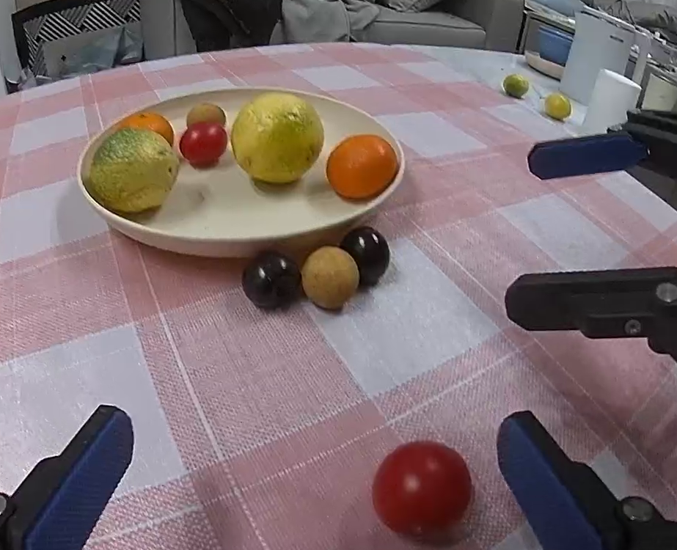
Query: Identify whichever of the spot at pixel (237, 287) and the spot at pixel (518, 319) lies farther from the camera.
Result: The spot at pixel (237, 287).
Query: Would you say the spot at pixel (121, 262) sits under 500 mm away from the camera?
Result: Yep.
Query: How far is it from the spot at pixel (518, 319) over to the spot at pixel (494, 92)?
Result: ~442 mm.
